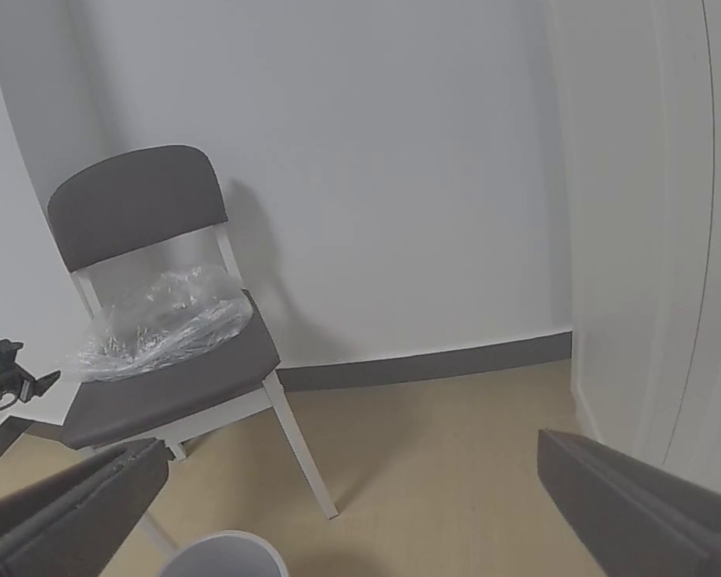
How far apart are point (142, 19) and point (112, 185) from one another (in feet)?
1.401

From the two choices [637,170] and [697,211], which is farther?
[637,170]

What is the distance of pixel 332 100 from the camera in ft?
2.698

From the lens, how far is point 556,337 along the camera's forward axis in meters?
1.031

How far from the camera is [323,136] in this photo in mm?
864

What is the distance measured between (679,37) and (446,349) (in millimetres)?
940

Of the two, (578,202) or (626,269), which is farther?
(578,202)

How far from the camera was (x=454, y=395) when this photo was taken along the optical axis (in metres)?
1.069

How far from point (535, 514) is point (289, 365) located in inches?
30.05

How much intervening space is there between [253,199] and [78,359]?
537 mm

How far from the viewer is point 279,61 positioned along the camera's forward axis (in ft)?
2.593

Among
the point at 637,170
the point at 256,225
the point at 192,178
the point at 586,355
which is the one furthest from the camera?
the point at 256,225

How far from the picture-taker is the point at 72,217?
738 millimetres

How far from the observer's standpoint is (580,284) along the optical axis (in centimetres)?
67.3

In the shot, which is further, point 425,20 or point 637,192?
point 425,20

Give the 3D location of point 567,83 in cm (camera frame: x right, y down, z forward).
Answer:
(31.1, -29.4, 51.0)

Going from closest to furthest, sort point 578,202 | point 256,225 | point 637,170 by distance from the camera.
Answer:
point 637,170, point 578,202, point 256,225

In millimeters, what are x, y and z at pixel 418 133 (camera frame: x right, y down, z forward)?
(130, -335, 836)

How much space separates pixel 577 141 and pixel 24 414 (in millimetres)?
1797

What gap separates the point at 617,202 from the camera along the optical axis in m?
0.449

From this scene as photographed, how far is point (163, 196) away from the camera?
801 millimetres

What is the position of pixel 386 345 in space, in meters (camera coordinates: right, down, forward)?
(0.072, 0.157, 1.116)

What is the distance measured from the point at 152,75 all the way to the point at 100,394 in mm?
740
